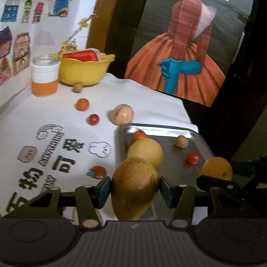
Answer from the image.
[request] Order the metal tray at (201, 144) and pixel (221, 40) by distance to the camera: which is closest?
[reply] The metal tray at (201, 144)
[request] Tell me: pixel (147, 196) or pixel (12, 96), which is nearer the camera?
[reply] Pixel (147, 196)
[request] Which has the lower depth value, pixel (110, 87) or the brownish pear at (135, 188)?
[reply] The brownish pear at (135, 188)
